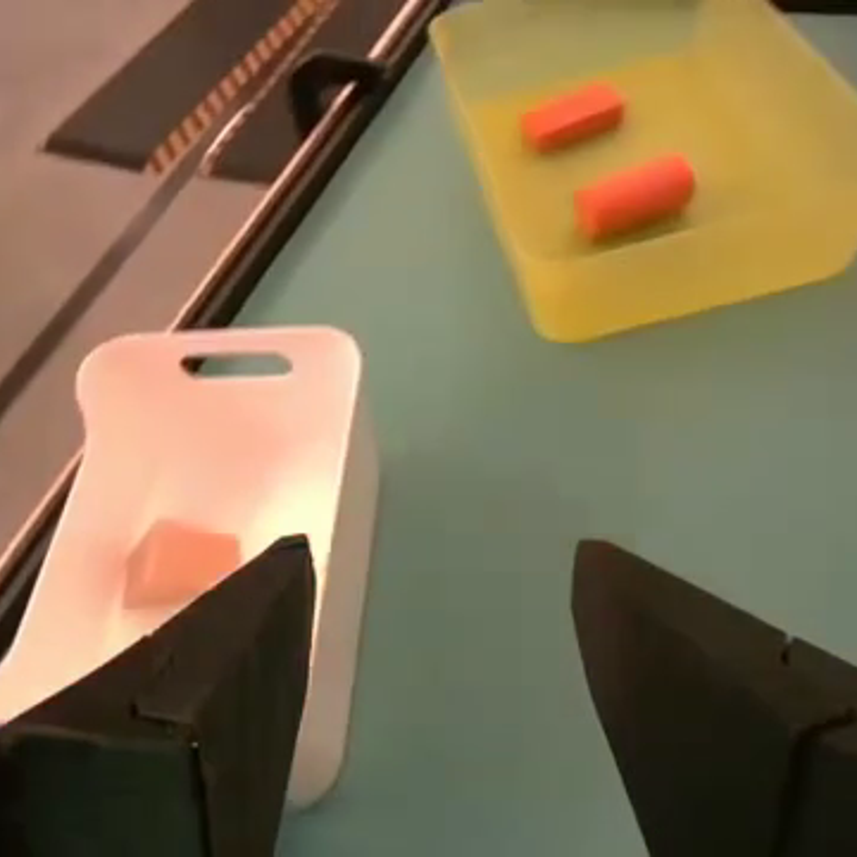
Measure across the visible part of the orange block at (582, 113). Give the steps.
Physical size: about 6.3 cm
Edges: (523, 136), (619, 99)
Size in pixels = sqrt((619 - 523)^2 + (136 - 99)^2) = 103 px
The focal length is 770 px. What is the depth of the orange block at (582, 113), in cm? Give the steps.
Distance = focal length * physical size / size in pixels = 770 * 6.3 / 103 = 47.1 cm
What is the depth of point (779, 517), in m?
0.336
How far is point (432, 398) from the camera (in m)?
0.410
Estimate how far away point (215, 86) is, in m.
2.344
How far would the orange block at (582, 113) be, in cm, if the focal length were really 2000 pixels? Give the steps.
Distance = focal length * physical size / size in pixels = 2000 * 6.3 / 103 = 122.3 cm
